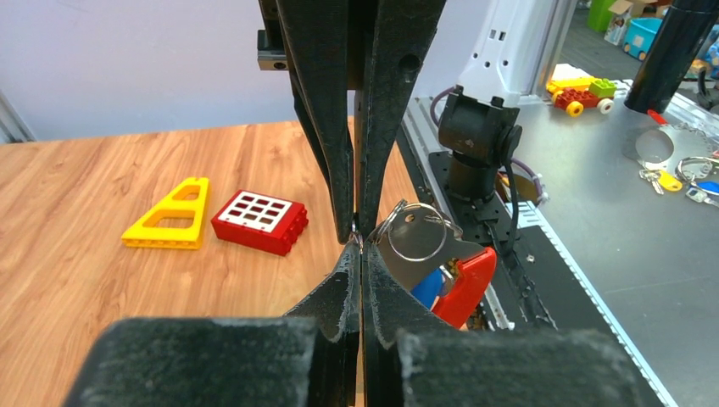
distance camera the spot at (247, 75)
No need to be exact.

about 27 inches

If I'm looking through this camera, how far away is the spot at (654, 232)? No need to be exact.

about 18 inches

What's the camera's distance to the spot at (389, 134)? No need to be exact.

about 5 inches

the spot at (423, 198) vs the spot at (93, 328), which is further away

the spot at (423, 198)

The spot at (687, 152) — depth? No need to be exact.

about 23 inches

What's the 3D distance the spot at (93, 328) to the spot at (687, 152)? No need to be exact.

about 33 inches

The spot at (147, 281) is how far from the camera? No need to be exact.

about 16 inches

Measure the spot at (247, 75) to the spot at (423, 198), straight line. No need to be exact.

about 16 inches

